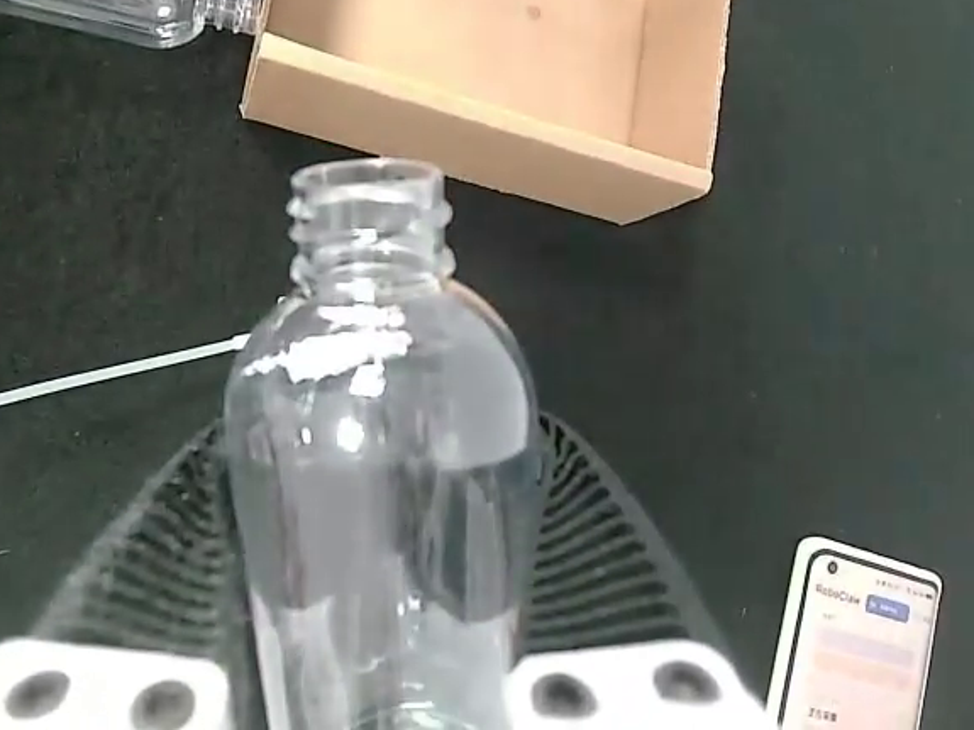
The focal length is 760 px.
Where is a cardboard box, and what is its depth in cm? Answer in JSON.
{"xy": [468, 127], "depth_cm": 22.7}
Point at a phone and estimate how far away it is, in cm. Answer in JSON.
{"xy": [864, 635], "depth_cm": 31.2}
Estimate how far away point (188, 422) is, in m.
0.24
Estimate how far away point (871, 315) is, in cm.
32.9
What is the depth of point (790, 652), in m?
0.30
